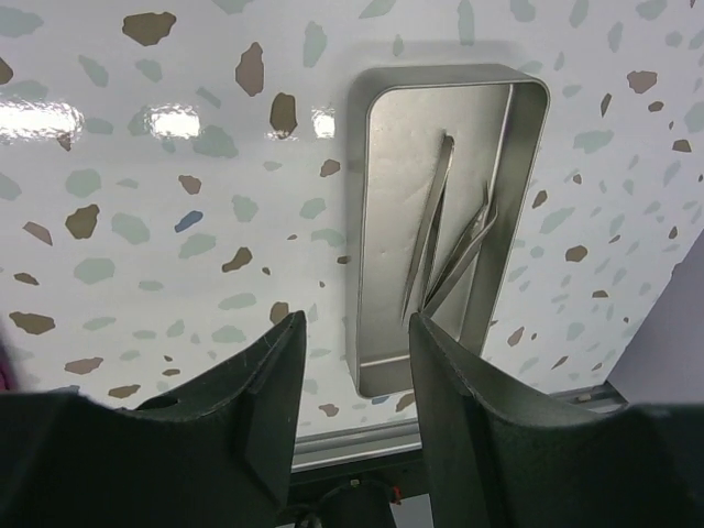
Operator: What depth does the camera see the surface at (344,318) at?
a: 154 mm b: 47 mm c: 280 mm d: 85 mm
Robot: c
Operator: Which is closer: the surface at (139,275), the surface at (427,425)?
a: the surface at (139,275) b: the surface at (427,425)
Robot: b
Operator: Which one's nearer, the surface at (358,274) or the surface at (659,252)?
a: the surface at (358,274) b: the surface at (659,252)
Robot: a
